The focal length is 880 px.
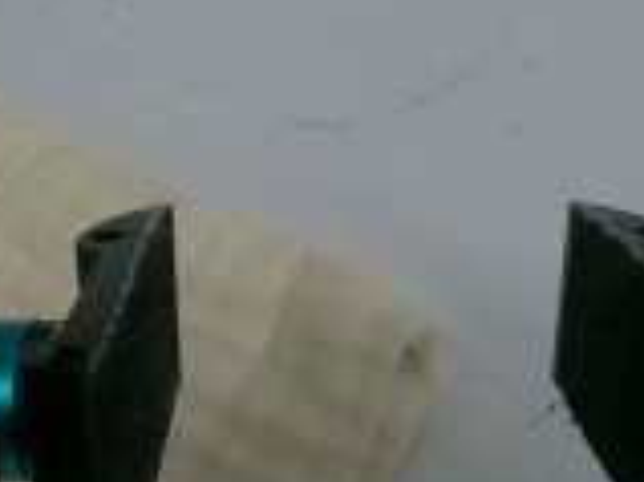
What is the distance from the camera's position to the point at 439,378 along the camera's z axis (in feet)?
0.45

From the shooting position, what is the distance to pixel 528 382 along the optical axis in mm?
136

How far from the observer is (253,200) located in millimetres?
155

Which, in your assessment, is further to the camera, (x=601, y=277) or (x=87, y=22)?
(x=87, y=22)

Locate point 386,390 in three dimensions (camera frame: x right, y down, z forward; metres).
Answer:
(0.010, 0.023, 0.135)

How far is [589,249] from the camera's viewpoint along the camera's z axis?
0.316 feet

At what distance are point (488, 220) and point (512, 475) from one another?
4.4cm

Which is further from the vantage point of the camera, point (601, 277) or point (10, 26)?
point (10, 26)

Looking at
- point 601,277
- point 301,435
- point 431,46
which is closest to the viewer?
point 601,277

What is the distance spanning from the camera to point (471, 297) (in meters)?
0.14

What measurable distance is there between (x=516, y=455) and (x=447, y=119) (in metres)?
0.06

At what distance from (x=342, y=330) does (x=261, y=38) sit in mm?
66

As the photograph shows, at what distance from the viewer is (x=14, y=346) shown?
7.8 cm

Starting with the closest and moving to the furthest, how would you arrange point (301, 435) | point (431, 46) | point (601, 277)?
point (601, 277), point (301, 435), point (431, 46)

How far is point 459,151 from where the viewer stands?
0.523 ft

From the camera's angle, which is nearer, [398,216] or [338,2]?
[398,216]

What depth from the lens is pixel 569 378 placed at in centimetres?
10.1

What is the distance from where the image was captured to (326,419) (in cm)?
13.3

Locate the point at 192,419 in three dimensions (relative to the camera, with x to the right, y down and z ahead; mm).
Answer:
(-20, 27, 134)

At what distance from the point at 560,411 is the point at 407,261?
3.4cm

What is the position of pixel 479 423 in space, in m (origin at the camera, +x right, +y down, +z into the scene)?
(0.023, 0.027, 0.132)

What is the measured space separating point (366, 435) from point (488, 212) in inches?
1.77

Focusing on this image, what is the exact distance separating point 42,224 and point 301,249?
0.151ft
